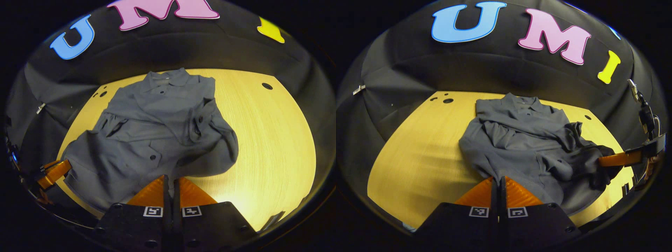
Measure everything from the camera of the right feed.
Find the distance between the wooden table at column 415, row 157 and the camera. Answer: around 24.2 cm
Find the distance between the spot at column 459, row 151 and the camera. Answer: around 29.1 cm
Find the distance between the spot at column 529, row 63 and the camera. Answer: around 43.1 cm
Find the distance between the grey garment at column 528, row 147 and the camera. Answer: around 31.0 cm
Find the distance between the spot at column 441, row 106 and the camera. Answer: around 47.3 cm
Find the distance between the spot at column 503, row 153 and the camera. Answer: around 27.4 cm
